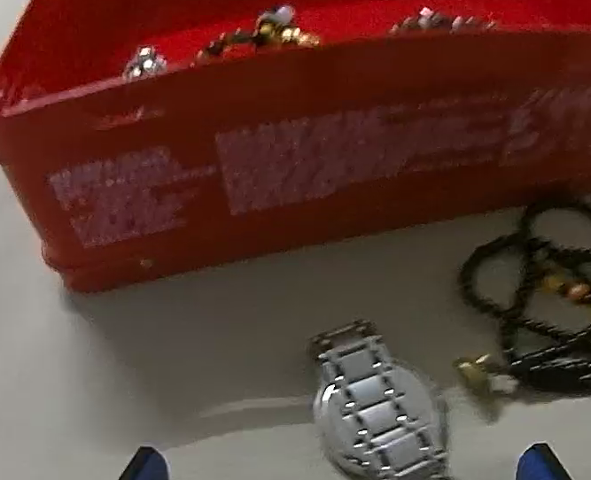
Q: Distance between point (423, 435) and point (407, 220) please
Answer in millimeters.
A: Looks like 76 millimeters.
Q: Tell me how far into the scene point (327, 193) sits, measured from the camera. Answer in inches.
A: Maybe 6.1 inches.
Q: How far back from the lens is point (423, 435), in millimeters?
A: It's 112 millimeters away.
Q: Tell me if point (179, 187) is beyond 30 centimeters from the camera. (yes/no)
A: no
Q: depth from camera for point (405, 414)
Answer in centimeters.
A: Somewhere near 12.1 centimeters.
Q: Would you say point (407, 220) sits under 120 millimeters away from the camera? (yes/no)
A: no
